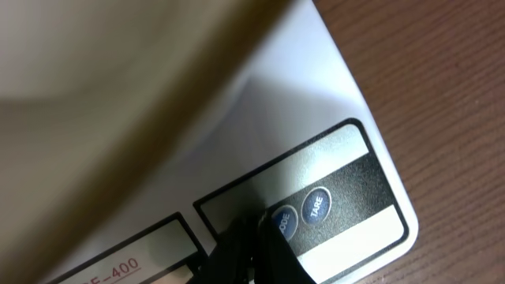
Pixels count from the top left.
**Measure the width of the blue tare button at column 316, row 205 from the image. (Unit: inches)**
Approximately 0.4 inches

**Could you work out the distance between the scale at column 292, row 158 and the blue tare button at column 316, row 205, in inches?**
Approximately 0.8 inches

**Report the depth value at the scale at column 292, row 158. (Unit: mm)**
Approximately 93 millimetres

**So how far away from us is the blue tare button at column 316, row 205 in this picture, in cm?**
Approximately 9.6 centimetres

